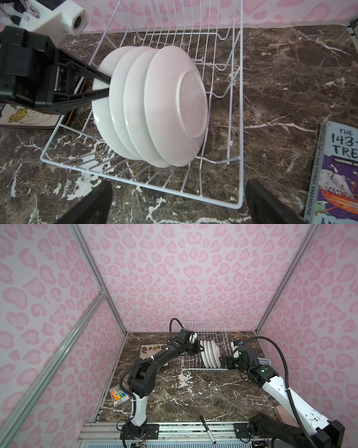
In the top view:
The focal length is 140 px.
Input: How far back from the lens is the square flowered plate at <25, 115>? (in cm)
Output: It's 38.6cm away.
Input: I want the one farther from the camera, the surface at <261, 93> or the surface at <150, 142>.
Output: Farther: the surface at <261, 93>
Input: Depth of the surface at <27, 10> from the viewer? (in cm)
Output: 16.3cm, roughly.
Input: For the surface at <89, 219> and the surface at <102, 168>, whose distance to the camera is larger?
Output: The surface at <102, 168>, it's more distant.
